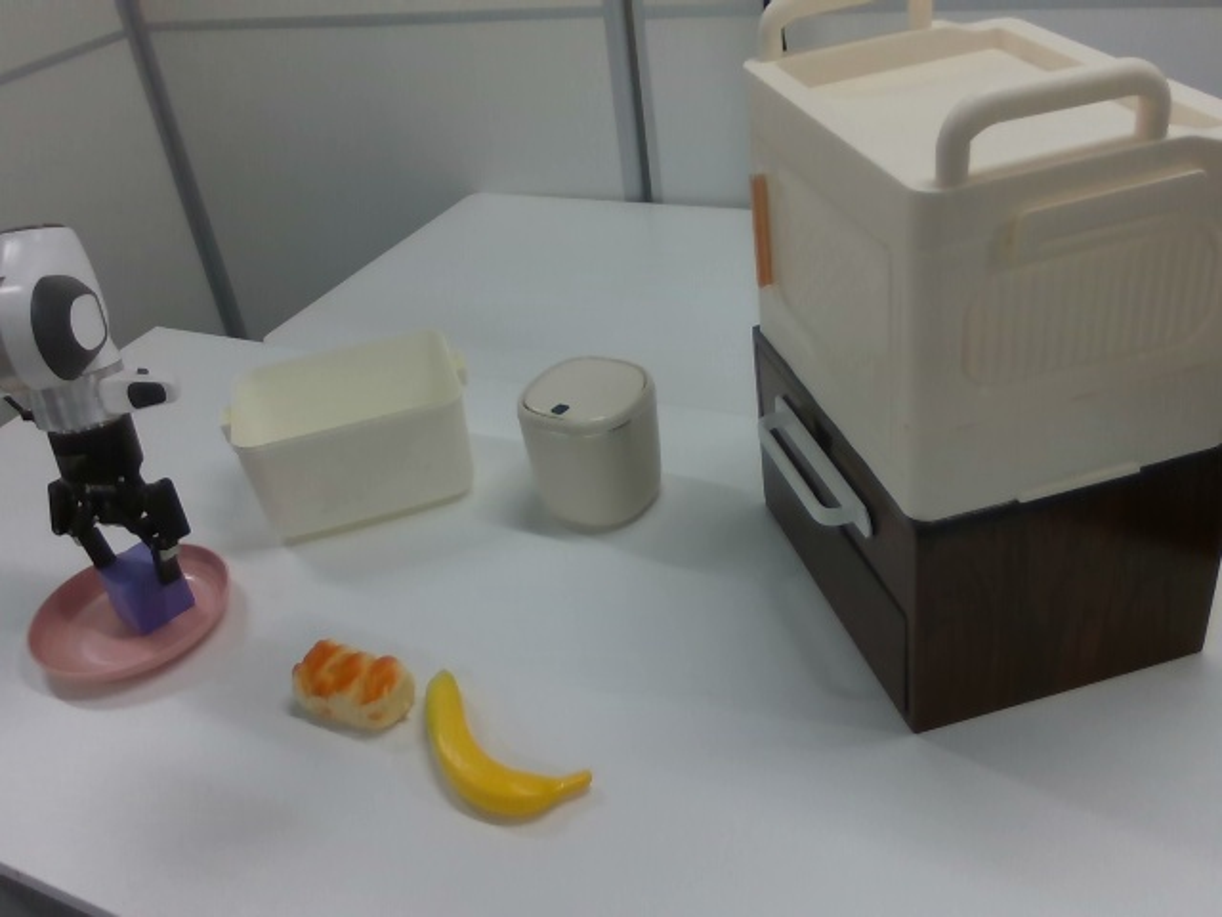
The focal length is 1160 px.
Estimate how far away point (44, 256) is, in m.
0.994
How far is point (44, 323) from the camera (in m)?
0.940
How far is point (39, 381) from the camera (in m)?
0.960
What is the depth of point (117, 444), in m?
1.085
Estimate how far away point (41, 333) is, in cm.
93.8
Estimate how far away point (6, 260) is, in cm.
97.9
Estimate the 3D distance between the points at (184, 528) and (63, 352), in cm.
22.4
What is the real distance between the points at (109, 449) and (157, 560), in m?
0.117
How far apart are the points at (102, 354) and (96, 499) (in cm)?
15.0
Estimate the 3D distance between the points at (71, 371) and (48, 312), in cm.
5.4
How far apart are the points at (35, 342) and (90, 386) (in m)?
0.119
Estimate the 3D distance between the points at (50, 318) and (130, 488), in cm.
20.9
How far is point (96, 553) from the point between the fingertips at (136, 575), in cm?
4.9
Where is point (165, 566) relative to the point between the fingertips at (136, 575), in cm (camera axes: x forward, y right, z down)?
-3.4, 4.2, -1.3
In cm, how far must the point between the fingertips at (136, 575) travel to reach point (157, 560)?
5.6
